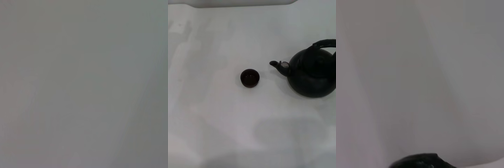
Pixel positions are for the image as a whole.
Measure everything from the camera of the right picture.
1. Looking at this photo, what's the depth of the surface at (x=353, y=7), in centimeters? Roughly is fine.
56 centimeters.
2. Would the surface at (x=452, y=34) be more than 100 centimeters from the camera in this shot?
No.
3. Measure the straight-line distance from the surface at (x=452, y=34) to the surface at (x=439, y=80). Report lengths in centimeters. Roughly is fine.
11 centimeters.
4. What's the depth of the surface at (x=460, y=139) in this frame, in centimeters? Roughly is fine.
47 centimeters.
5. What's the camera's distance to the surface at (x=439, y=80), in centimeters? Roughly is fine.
48 centimeters.
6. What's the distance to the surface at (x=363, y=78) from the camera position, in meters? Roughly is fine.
0.59 meters.
